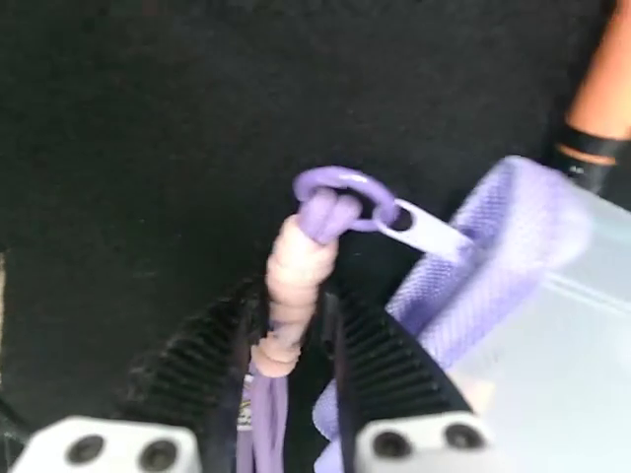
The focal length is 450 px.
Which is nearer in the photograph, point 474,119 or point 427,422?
point 427,422

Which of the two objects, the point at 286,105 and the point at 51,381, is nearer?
the point at 286,105

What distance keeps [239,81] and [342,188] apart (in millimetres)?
36

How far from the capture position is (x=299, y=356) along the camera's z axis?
14.6 centimetres

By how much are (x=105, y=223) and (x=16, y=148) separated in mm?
28

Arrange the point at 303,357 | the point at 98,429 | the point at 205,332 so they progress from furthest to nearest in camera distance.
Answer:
the point at 303,357, the point at 205,332, the point at 98,429

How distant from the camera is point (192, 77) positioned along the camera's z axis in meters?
0.104

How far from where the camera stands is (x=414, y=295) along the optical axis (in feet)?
0.402

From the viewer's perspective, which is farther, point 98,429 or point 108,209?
point 108,209

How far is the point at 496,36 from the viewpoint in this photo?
0.099 m

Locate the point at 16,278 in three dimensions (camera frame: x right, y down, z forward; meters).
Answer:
(-0.087, 0.014, 0.134)

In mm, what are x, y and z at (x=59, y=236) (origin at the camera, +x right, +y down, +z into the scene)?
(-70, 1, 126)

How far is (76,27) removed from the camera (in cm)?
10.0

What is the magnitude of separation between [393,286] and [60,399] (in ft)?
0.407

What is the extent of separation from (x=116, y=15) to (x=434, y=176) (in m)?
0.083

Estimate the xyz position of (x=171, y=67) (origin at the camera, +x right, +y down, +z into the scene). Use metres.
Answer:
(-0.032, -0.038, 0.103)

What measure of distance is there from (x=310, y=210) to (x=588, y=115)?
0.065 meters

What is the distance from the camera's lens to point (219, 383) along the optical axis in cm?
9.3

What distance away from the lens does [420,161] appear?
0.113 meters

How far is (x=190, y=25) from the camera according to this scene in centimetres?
9.9

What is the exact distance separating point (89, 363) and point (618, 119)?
6.47 inches

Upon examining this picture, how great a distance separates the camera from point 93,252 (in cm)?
12.9

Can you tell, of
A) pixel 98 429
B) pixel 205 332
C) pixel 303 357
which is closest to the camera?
pixel 98 429
